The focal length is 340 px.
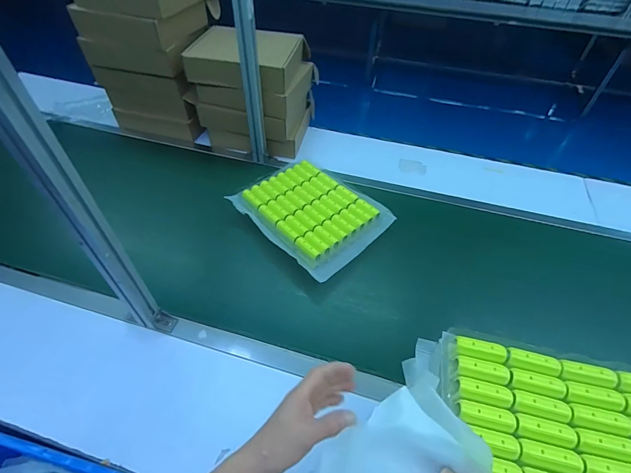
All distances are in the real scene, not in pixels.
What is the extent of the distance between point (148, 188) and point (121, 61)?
0.70 meters

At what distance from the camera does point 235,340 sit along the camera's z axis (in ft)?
2.63

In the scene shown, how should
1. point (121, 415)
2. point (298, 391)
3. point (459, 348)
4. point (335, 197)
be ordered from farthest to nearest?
point (335, 197) > point (121, 415) > point (459, 348) > point (298, 391)

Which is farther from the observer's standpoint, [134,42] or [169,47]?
[134,42]

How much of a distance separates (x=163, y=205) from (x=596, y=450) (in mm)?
928

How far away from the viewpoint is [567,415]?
0.48 m

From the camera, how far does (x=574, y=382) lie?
1.683ft

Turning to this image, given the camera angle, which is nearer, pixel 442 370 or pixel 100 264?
pixel 442 370

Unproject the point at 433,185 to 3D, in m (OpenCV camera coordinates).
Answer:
(0.430, -0.187, 1.244)

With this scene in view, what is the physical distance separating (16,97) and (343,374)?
1.706ft

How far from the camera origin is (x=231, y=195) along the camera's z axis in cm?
101.3

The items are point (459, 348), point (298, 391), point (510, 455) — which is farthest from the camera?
point (459, 348)

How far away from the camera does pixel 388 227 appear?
3.182 feet

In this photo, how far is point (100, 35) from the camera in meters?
1.13

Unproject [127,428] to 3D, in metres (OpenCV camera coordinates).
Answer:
(-0.433, 0.441, 0.790)

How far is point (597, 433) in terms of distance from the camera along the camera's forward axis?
471 millimetres

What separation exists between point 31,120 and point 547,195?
1440mm

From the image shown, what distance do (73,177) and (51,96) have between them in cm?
120.3

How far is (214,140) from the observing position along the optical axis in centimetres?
129.1

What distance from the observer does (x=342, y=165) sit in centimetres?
129.3

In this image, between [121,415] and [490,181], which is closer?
[121,415]

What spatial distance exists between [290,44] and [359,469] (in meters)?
1.21

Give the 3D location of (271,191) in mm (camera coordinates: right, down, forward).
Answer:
(-129, -133, 1007)
